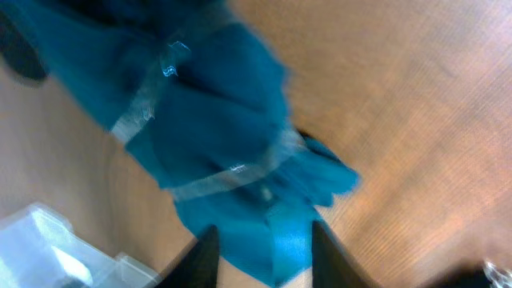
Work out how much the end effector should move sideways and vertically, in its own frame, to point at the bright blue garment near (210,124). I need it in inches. Go 0.9 inches to the left and 0.9 inches up.
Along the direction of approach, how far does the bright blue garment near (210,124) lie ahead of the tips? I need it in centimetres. 5.9 centimetres along the approach axis.
